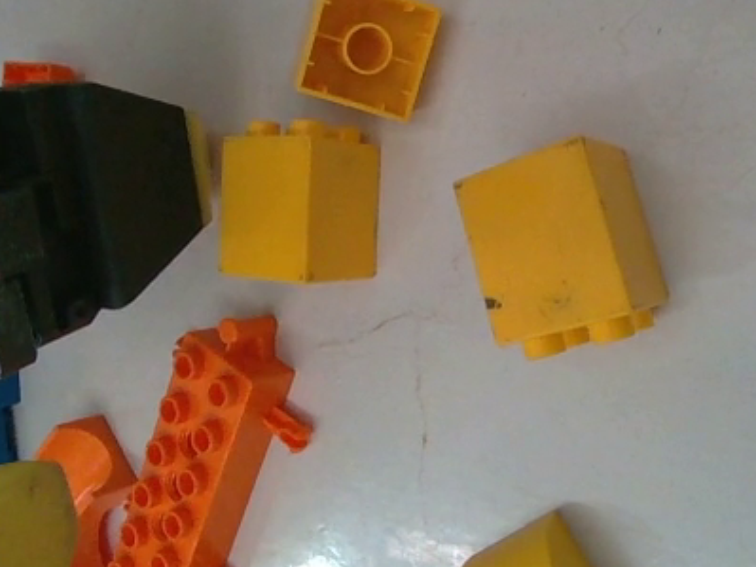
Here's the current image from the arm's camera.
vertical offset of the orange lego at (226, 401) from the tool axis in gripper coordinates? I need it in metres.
down 0.068 metres
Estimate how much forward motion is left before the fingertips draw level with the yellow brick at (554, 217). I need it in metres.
about 0.072 metres
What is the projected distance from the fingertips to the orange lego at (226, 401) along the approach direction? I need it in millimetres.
about 103 millimetres
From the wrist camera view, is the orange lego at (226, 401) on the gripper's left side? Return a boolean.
true
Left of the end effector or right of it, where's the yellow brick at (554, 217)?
right
